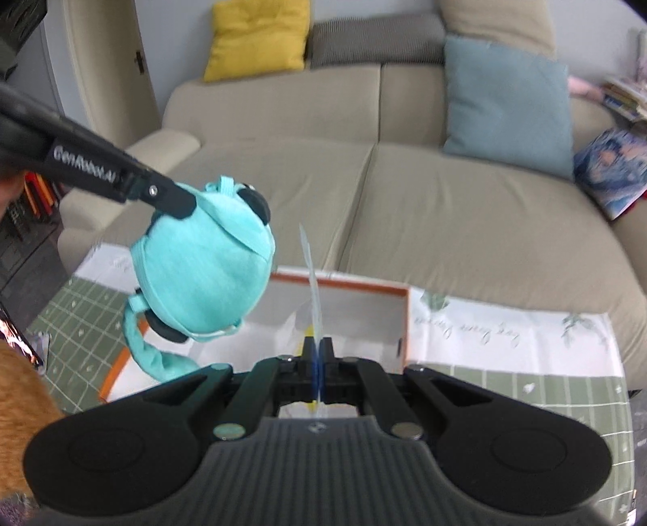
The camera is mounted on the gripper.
Is the teal plush backpack located at 206,274 further away from the camera than the orange-rimmed box located at 343,281? no
the depth at point 536,204, in centimetres? 55.9
camera distance: point 142,111 less than point 550,328? no
how much behind point 255,397 is point 441,294
Answer in centimetres. 37.6
Point 250,131 is less than 210 centimetres from camera, true? yes
Give me the depth of point 271,36. Answer in centimetres. 84.0
Give the 3D distance separating the teal plush backpack located at 206,274 and the orange-rimmed box located at 343,281. Answer in centimetres. 16.4
